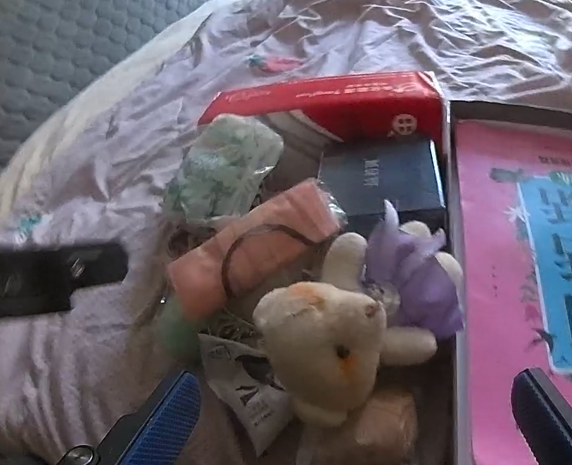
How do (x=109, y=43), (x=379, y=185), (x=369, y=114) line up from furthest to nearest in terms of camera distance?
(x=109, y=43) > (x=369, y=114) > (x=379, y=185)

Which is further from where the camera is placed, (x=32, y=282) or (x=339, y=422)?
(x=339, y=422)

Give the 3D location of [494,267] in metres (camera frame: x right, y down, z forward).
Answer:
(0.129, 0.021, 0.219)

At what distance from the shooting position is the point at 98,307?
0.269 m

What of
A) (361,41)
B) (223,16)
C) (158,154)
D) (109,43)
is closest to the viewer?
(158,154)

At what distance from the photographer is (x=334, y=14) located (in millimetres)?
607

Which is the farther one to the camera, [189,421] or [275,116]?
[275,116]

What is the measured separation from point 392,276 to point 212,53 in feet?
1.849

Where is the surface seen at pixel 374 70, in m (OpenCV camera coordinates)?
(0.099, -0.198, 0.438)

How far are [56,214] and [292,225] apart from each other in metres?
0.318

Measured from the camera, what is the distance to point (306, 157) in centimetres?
27.5

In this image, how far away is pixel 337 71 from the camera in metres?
0.467

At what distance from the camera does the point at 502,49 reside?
44.9cm

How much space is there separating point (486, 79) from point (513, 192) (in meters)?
0.218

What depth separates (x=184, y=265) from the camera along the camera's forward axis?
20.5 centimetres

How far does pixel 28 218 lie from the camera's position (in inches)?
15.39

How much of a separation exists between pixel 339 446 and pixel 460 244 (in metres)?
0.156

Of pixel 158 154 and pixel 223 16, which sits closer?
pixel 158 154

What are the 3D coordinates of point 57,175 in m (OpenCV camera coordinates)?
(-0.294, -0.075, 0.434)

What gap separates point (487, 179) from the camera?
10.63 inches

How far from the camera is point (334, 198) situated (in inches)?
8.72

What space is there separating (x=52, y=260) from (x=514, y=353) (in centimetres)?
21.5

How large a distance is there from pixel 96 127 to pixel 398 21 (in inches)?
18.78
